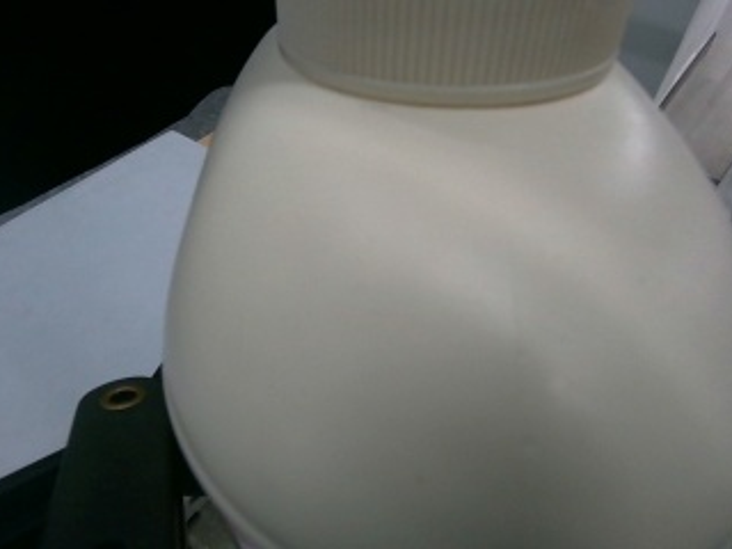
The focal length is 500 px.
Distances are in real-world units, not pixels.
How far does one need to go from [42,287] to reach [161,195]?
0.340 feet

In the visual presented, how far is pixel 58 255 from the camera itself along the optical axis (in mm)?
328

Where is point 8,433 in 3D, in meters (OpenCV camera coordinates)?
(-0.184, 0.082, 0.247)

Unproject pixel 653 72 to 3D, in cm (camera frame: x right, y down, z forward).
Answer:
(74.1, -52.4, 130.2)

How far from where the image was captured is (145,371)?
271 millimetres

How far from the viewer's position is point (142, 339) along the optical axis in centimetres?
28.5

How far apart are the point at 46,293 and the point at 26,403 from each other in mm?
78

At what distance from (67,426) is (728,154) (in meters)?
1.728

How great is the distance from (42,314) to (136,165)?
0.147 metres

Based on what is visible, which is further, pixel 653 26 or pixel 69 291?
pixel 653 26

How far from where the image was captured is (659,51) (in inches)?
50.12

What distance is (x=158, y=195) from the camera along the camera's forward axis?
36.8cm

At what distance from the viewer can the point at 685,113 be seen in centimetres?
157.7

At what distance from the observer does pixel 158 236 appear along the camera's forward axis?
34.0cm

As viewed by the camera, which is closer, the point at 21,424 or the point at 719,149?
the point at 21,424

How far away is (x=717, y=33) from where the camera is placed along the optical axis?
1.922 m

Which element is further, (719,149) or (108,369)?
(719,149)

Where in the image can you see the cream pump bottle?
(472, 298)
